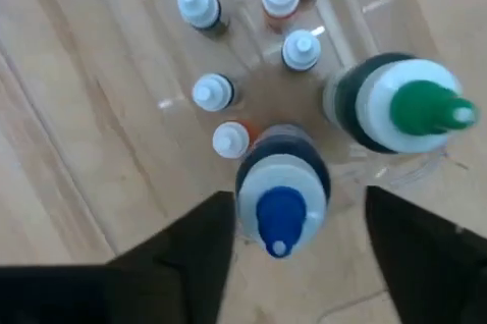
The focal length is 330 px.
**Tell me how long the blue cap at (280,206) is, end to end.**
It's 0.02 m long.

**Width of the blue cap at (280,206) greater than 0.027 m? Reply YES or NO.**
NO

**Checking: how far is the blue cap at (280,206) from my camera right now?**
I'd estimate 0.09 m.

